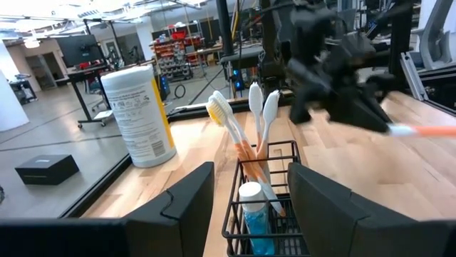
What is the Euclidean distance from the gripper fingertips to the yellow-bristled toothbrush near x=241, y=150 (mm)?
Answer: 144
